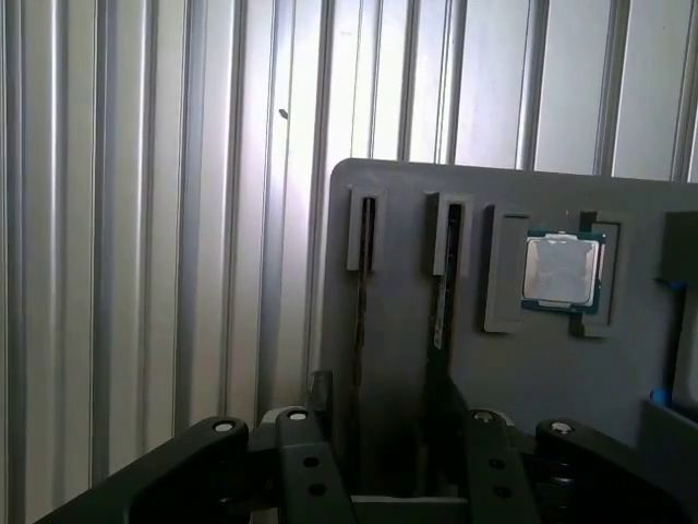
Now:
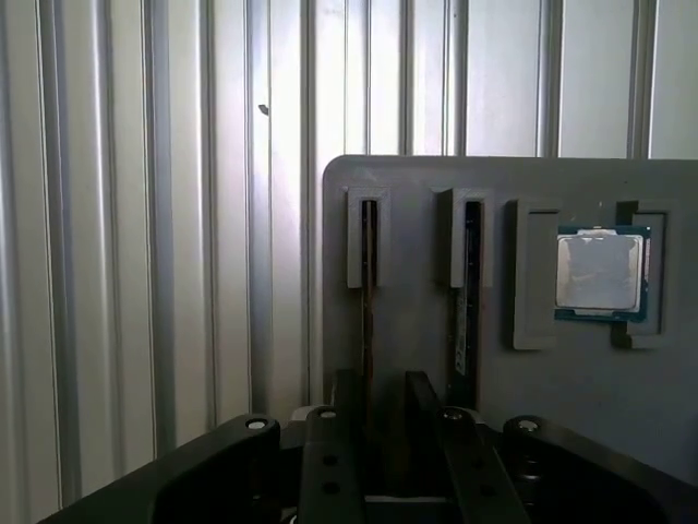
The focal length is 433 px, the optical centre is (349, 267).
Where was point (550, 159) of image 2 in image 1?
[526, 172]
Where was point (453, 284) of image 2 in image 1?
[435, 272]
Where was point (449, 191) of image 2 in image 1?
[437, 194]
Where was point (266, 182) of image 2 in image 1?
[282, 180]
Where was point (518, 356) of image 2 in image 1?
[488, 337]
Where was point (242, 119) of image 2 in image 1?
[264, 122]
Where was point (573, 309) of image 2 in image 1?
[537, 301]
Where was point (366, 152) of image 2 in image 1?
[369, 157]
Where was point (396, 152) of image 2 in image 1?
[395, 158]
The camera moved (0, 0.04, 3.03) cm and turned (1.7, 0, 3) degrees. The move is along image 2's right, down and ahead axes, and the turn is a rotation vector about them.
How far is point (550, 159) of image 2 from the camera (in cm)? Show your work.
Match in image 1: (526, 172)
Lens distortion: small
Corrected for the turn = (526, 172) rotated by (-1.7, 0, -3) degrees = (520, 176)
Parallax in x = 520 - 550 = -30 px
Pixels from centre = 520 - 349 = 171 px
Depth = (focal length * move right - pixels from centre * move ahead) / parallax = (433 * 0 - 171 * 3.03) / (-30) = (0 - 518.13) / (-30) = -518.13 / (-30) = 17.3 cm
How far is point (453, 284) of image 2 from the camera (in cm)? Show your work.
Match in image 1: (435, 272)
Lens distortion: small
Corrected for the turn = (435, 272) rotated by (-1.7, 0, -3) degrees = (436, 280)
Parallax in x = 436 - 453 = -17 px
Pixels from centre = 436 - 349 = 87 px
Depth = (focal length * move right - pixels from centre * move ahead) / parallax = (433 * 0 - 87 * 3.03) / (-17) = (0 - 263.61) / (-17) = -263.61 / (-17) = 15.5 cm
